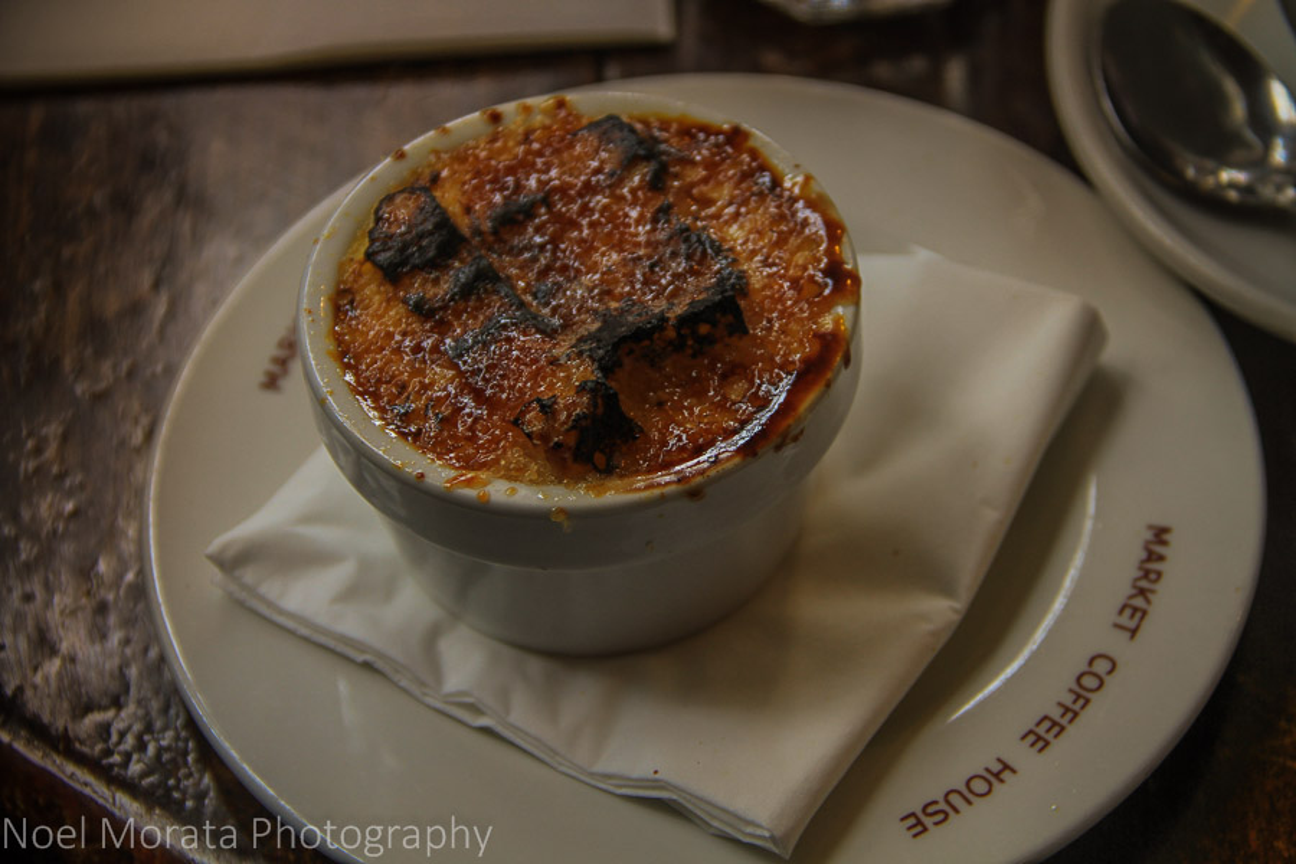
From where this photo was taken, how far away is the white ramekin? I need it in cm. Just the number. -> 27.6
From where this photo was taken, how far away is the point at (1108, 389)? I need it in cm. Just the number. -> 33.8
From where this photo was taken, how far away is the point at (642, 614)? I need it in cm. Just the number. -> 30.3
From where this photo was taken, how far away is the point at (595, 642)? I need it in cm. Just the number. -> 30.9
From where this photo was taken, how far away is the point at (354, 722)? I need it in cm. Just the number. -> 29.9
How far is it from the point at (354, 722) over to the white ramekin located at (566, 529)? I need it in cm. Just the number. -> 5.5
how far apart the point at (1108, 389) and the point at (595, 642)
I need it in cm. Just the number. -> 11.0
